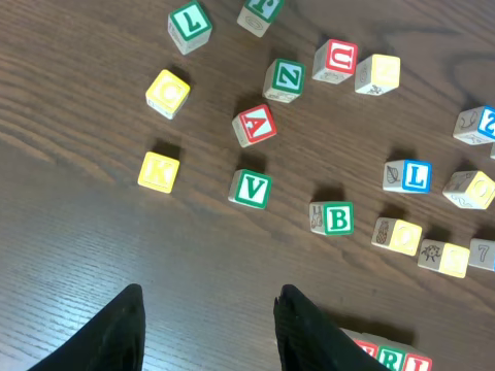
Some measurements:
If a laser pointer's dot moved from the wooden block at column 469, row 190 to the red-faced cube at column 254, row 127 on a screen displaying this picture, would it travel left or right?
Answer:
left
Which would be the incorrect pick if the instruction was 'take the one on the right in this view', the red-faced cube at column 254, row 127 or the wooden block at column 469, row 190?
Answer:
the red-faced cube
